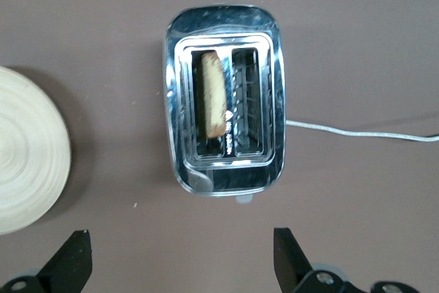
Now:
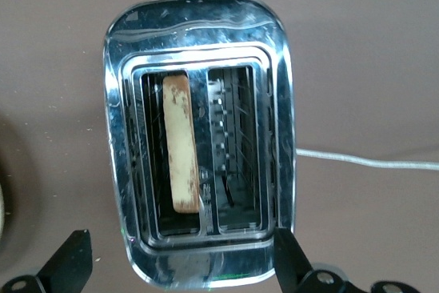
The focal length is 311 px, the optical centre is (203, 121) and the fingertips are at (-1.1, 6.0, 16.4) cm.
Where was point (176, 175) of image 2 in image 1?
[214, 107]
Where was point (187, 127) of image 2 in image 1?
[220, 79]
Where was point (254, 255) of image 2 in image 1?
[258, 172]
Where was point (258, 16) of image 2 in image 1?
[262, 17]
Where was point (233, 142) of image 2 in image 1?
[241, 107]
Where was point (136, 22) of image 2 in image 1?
[188, 18]
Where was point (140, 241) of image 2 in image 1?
[184, 159]
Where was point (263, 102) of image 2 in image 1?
[264, 70]
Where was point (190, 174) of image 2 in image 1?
[222, 106]
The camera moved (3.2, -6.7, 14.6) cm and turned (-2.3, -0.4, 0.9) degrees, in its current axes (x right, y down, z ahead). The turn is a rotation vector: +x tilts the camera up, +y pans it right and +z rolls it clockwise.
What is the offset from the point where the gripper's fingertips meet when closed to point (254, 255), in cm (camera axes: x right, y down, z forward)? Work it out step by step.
Match in image 1: (258, 172)
Lens distortion: small
Corrected for the turn = (258, 172) rotated by (2.3, 0.4, -0.9) degrees = (261, 158)
Disparity in y = 158 - 255 = -97 px
Pixels from centre = 158 - 121 = 37 px
Depth = (focal length * move down - pixels from centre * move ahead) / disparity = (311 * (-6.7) - 37 * 14.6) / (-97) = (-2083.7 - 540.2) / (-97) = -2623.9 / (-97) = 27.1 cm
Right of the camera ~ 4.5 cm
Down from the camera ~ 11.8 cm
Offset = (right, down, depth) - fingertips = (4.5, 11.8, 27.1) - (-1.1, 6.0, 16.4) = (5.6, 5.8, 10.7) cm
Between the fingers? no
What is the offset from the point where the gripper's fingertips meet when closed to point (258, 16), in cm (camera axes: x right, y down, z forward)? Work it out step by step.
Match in image 1: (262, 17)
Lens distortion: small
Corrected for the turn = (262, 17) rotated by (2.3, 0.4, -0.9) degrees = (263, 2)
Disparity in y = 2 - 16 = -14 px
Pixels from centre = 2 - 121 = -119 px
Depth = (focal length * move down - pixels from centre * move ahead) / disparity = (311 * (-6.7) - (-119) * 14.6) / (-14) = (-2083.7 - (-1737.4)) / (-14) = -346.3 / (-14) = 24.7 cm
Right of the camera = (x - centre x) * depth / focal length = (258 - 203) * 24.7 / 311 = 4.4 cm
Down from the camera = (y - centre y) * depth / focal length = (16 - 121) * 24.7 / 311 = -8.3 cm
Offset = (right, down, depth) - fingertips = (4.4, -8.3, 24.7) - (-1.1, 6.0, 16.4) = (5.5, -14.3, 8.3) cm
Between the fingers? no
